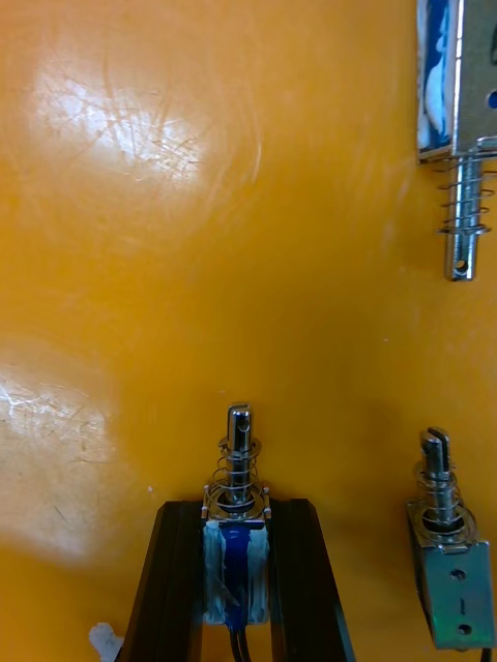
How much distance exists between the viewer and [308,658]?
6.1 cm

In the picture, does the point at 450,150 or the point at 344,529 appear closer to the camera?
the point at 450,150

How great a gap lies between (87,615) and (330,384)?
9.3cm

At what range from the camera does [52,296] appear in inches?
3.50

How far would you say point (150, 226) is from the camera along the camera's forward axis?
0.278 ft

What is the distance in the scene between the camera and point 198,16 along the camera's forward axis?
0.076m

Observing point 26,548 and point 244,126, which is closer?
point 244,126

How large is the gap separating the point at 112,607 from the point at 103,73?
0.130 metres

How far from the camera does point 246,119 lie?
0.079m

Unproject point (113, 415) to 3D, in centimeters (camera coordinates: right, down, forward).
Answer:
(-2.9, 2.2, 9.6)

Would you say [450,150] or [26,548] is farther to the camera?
[26,548]

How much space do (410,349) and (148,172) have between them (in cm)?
6.7

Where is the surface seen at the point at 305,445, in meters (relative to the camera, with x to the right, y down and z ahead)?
(0.016, 0.029, 0.096)

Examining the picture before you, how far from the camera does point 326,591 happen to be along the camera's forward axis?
73 mm

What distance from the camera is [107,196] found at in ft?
0.275

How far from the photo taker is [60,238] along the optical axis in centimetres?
8.6

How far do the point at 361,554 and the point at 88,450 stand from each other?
2.90 inches

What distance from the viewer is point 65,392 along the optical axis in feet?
0.310

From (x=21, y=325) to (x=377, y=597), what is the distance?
11.3 cm

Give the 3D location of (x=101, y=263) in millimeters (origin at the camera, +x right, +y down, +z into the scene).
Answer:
(-29, -12, 87)

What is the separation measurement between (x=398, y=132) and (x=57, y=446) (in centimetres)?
10.3
